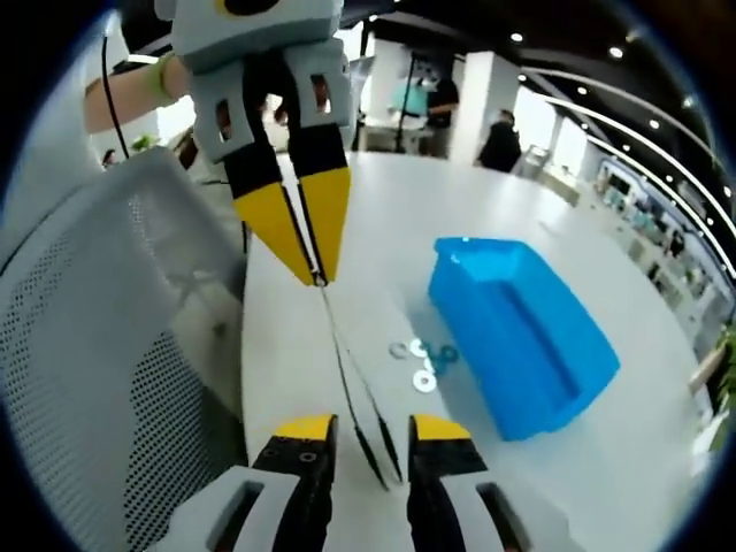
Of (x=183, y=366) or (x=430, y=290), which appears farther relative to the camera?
(x=430, y=290)

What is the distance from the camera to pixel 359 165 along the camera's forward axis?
532mm

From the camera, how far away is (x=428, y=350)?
0.18 metres

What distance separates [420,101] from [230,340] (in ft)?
6.62

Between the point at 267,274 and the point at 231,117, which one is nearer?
the point at 231,117

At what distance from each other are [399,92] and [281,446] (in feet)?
7.22

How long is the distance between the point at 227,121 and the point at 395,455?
0.20 meters

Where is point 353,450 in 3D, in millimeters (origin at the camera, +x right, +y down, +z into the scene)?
(-10, 91, 123)

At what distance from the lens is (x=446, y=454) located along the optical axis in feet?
0.21

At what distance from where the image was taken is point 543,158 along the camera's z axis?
1.27m

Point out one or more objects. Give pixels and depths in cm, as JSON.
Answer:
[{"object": "washers", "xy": [424, 375], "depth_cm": 16.5}]

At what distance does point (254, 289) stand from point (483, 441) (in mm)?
222

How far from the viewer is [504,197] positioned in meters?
0.53

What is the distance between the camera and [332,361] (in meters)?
0.17

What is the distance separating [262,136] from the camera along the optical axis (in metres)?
0.08

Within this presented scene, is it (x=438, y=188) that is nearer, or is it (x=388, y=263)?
(x=388, y=263)

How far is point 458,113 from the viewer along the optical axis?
3.02 meters

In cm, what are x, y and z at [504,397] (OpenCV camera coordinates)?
(8.6, 6.6, 13.1)
